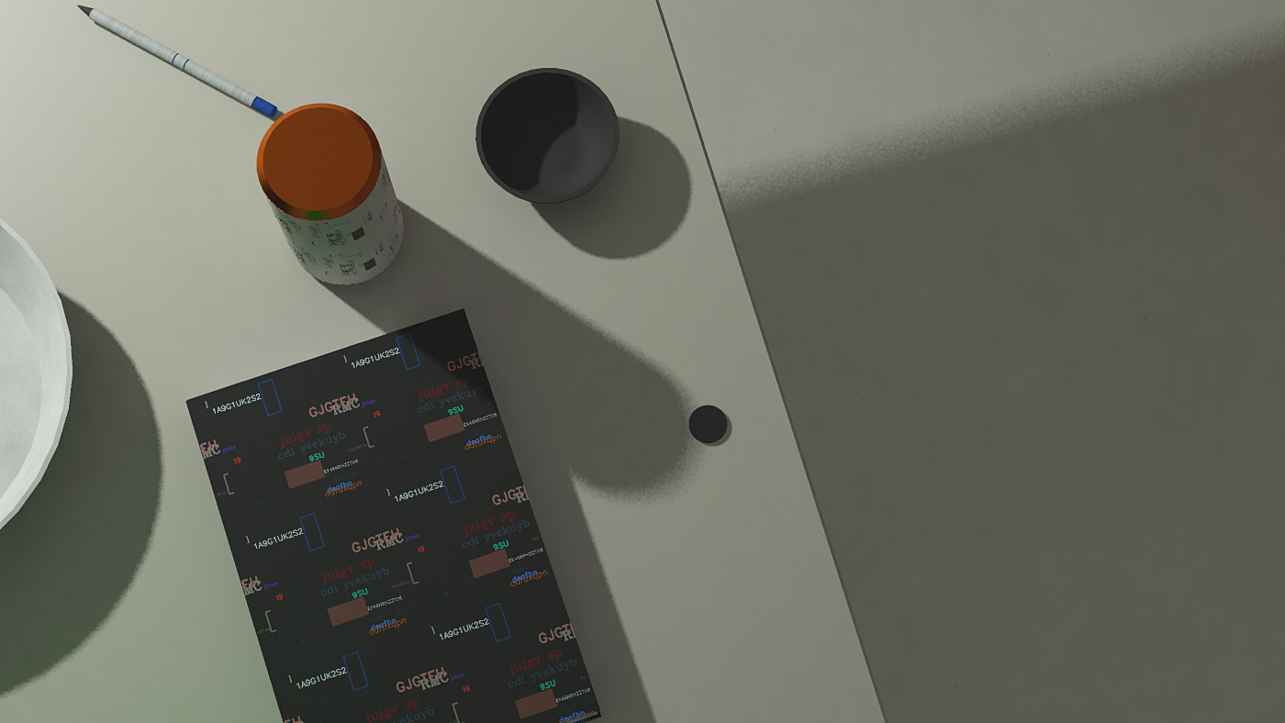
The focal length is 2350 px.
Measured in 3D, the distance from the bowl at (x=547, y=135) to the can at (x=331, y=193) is 0.2 m.
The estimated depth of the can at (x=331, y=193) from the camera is 1.2 m.
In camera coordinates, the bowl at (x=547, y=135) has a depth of 1.4 m.
